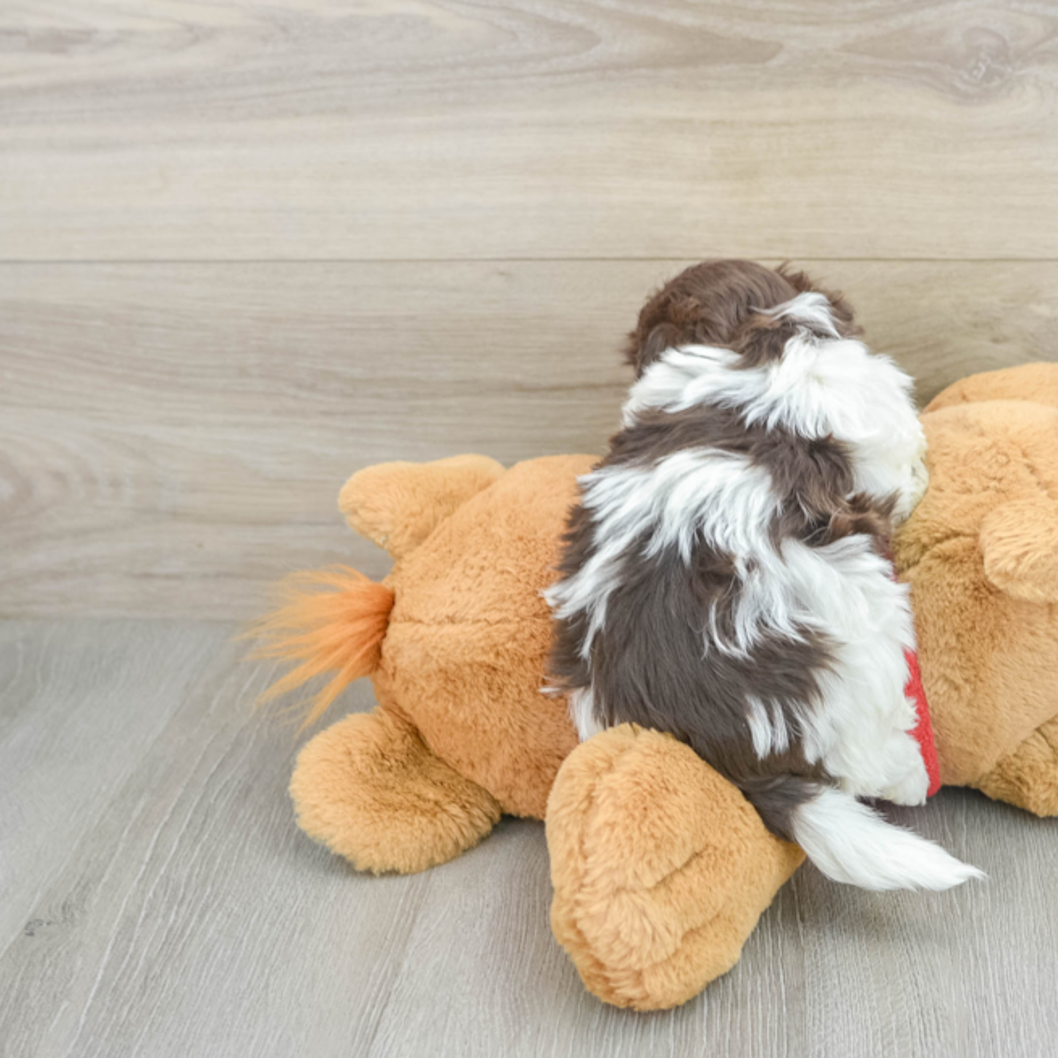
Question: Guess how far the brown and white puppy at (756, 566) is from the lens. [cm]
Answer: 58.0cm.

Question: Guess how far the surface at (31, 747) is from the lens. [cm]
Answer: 79.4cm.

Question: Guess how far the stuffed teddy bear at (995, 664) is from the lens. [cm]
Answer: 64.0cm.

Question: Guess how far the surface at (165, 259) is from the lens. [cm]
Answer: 80.3cm.

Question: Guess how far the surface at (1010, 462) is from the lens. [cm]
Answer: 63.5cm.

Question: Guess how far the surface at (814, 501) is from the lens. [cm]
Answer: 58.5cm.

